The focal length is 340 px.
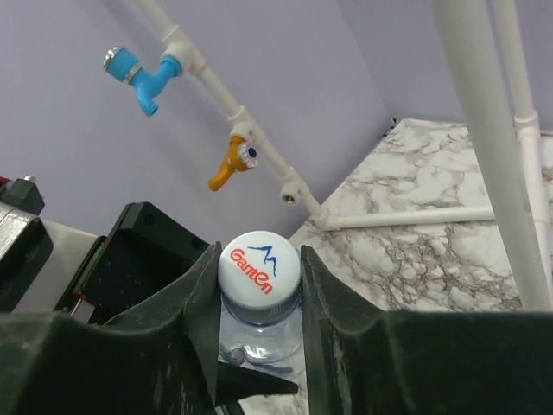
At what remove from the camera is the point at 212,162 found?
0.683 metres

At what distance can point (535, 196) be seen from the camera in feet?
1.624

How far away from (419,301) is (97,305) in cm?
47.5

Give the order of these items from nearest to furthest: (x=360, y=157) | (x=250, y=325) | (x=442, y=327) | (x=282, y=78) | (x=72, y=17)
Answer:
(x=442, y=327) → (x=250, y=325) → (x=72, y=17) → (x=282, y=78) → (x=360, y=157)

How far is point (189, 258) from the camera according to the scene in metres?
0.209

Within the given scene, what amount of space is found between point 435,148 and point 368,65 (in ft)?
0.847

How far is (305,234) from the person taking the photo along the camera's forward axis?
2.537 feet

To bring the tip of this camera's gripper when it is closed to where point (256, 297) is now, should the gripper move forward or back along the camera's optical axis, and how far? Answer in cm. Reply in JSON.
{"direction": "back", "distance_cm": 3.3}

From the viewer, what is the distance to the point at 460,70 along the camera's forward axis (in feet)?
0.629

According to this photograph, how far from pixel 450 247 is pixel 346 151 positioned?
38.0 centimetres

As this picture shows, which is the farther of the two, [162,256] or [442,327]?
[162,256]

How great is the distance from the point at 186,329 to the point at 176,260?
13.4 centimetres

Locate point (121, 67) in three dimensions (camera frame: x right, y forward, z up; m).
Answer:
(-0.193, 0.409, 0.174)

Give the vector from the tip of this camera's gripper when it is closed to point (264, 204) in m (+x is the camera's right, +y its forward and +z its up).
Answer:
(-0.027, 0.625, 0.032)

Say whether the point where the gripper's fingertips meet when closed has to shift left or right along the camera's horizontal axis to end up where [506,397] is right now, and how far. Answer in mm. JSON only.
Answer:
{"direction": "right", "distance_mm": 25}

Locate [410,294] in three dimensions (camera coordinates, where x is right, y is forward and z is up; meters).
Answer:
(0.210, 0.539, -0.135)

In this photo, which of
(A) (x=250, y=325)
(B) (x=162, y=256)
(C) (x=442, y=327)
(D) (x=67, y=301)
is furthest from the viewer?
(B) (x=162, y=256)

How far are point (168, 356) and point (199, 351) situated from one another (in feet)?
0.082

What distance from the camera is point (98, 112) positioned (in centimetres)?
56.2

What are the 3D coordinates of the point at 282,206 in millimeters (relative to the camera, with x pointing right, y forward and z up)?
(7, 799, 9)

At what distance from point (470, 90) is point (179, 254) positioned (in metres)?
0.199

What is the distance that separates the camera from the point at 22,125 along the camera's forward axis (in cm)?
51.7

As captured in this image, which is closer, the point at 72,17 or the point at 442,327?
the point at 442,327

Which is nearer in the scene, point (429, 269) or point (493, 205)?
point (493, 205)

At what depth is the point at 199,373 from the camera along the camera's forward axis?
0.092 m

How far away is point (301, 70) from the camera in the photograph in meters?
0.724

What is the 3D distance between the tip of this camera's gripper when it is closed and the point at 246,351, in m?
0.046
